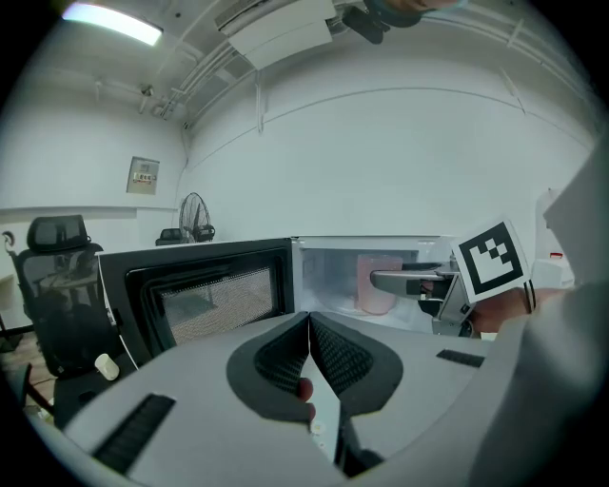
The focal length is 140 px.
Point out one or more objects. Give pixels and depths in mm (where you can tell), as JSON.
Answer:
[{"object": "door", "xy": [205, 301], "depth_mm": 188}, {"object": "cup", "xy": [374, 301]}]

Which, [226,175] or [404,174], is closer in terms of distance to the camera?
[404,174]

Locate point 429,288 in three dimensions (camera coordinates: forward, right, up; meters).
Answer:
(0.130, 0.143, -0.053)

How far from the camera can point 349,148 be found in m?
0.88

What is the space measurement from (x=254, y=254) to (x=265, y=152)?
1248 mm

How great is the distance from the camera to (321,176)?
97.6 centimetres

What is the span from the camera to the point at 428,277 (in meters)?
0.13

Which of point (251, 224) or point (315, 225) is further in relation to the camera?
point (251, 224)

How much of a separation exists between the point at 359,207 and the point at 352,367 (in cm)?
94.3

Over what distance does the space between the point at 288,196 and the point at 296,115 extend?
2.469 ft

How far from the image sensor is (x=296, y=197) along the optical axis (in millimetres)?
1063

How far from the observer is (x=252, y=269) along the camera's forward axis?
0.26 m

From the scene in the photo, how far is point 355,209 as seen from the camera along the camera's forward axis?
90.4 cm

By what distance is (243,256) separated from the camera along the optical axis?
0.24 meters

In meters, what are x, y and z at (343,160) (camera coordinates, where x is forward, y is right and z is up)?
(0.901, 0.271, 0.576)

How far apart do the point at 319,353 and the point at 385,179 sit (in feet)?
3.30

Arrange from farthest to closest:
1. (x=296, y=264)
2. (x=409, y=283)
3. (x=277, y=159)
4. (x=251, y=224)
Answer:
(x=251, y=224)
(x=277, y=159)
(x=296, y=264)
(x=409, y=283)

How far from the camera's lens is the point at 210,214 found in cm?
151.2
